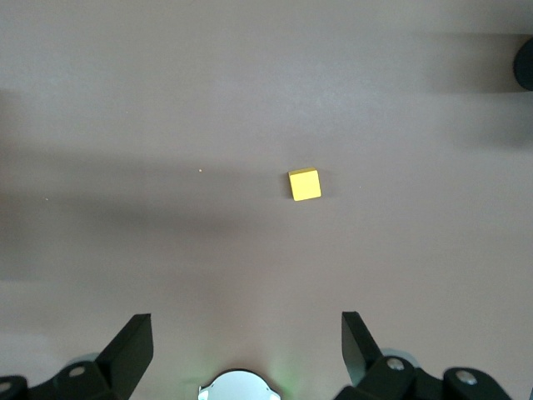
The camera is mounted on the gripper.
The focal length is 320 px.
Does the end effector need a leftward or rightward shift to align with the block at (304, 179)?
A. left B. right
B.

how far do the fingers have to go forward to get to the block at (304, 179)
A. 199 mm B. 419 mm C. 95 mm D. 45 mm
B.

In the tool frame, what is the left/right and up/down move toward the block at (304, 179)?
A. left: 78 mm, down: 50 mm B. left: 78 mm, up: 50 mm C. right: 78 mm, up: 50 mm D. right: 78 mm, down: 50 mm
C.

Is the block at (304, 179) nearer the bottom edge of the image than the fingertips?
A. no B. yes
A.

